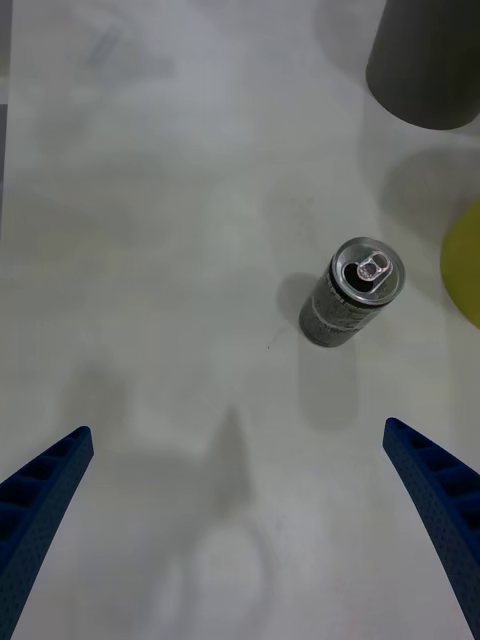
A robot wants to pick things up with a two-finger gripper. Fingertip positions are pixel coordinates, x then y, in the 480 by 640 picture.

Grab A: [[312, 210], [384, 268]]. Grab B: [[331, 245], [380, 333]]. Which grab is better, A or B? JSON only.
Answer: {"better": "B", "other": "finger_hits_object"}

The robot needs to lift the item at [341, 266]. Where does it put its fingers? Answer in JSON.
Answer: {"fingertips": [[316, 257], [392, 319]]}

